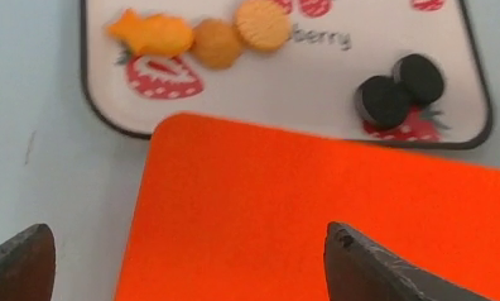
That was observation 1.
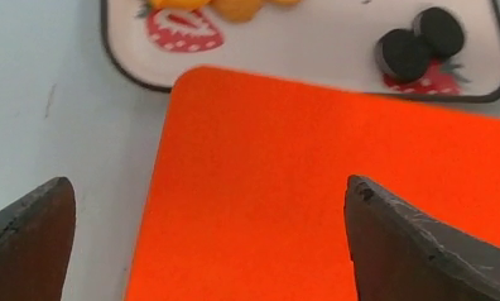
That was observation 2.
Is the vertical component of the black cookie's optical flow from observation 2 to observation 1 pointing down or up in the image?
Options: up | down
down

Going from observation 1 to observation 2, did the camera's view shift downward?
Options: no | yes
yes

